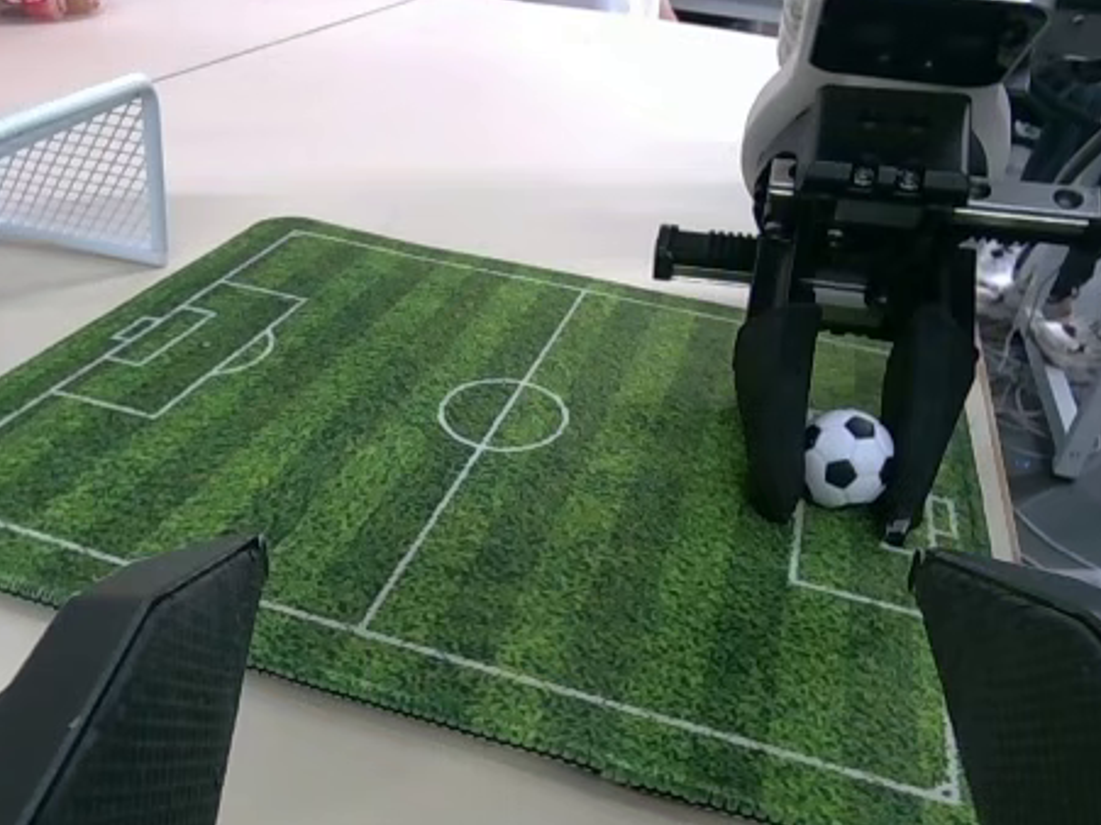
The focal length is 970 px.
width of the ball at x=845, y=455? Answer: 1.9 cm
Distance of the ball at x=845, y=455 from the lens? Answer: 21.4 cm
